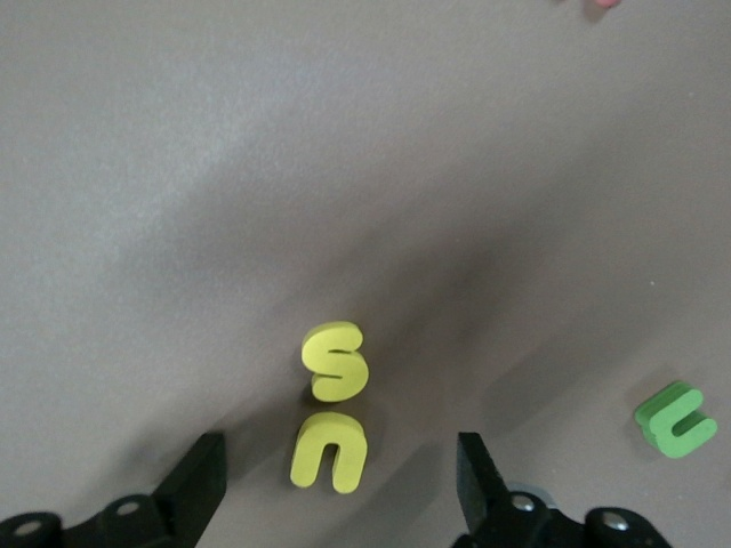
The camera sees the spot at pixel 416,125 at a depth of 0.141m.
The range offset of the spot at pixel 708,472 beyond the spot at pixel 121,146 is 0.049m.
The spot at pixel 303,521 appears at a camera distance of 0.155m.
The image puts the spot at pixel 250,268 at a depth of 0.140m.
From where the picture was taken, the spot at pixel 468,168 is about 0.145m away.
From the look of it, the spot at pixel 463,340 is 0.154m from the camera.
